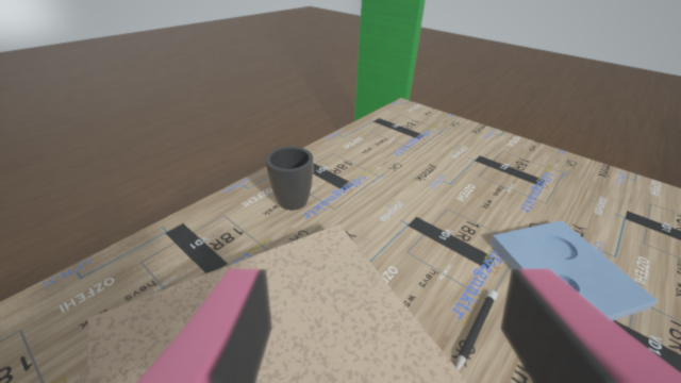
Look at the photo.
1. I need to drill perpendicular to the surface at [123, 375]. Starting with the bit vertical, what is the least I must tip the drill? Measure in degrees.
Approximately 0 degrees.
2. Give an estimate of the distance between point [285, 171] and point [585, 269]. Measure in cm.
Approximately 33.9cm.
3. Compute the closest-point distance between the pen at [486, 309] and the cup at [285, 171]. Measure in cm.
Approximately 23.0cm.
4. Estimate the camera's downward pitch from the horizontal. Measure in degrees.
Approximately 38 degrees.
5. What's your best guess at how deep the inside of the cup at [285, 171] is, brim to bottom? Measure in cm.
Approximately 6.4cm.
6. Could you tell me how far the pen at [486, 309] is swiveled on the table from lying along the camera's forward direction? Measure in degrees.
Approximately 37 degrees.
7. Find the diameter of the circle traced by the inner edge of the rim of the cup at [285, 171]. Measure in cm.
Approximately 4.7cm.
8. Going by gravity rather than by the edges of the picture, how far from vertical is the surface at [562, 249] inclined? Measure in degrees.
Approximately 89 degrees.
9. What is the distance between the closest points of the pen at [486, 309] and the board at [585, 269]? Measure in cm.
Approximately 4.2cm.
